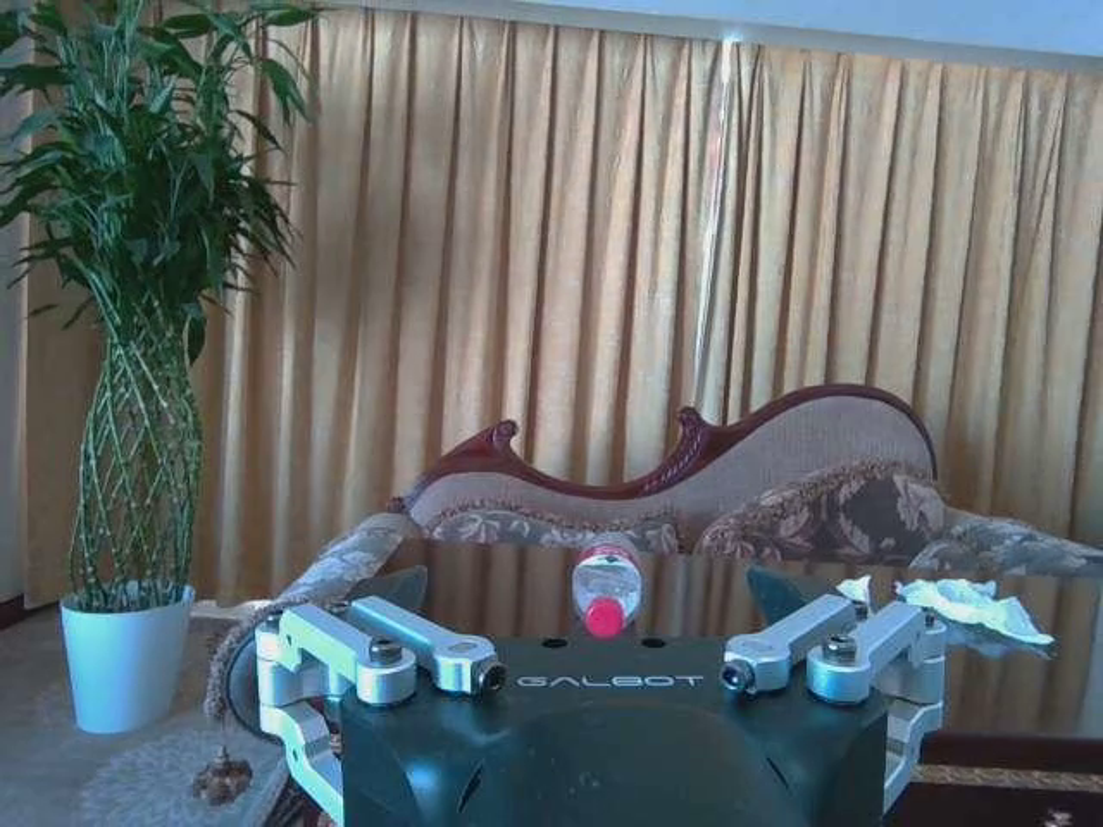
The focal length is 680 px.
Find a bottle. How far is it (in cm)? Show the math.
Position in the image: (607, 581)
Endpoints: (573, 584), (641, 584)
Span in the image = 641 - 573 = 68 px
Actual span ≈ 6.5 cm
Distance from the camera = focal length · actual span / span in the image = 680 · 6.5 / 68 = 65.0 cm
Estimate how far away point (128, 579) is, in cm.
202.0
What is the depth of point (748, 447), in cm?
210.2
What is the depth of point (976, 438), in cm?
270.0
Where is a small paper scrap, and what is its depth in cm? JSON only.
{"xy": [962, 602], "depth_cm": 72.9}
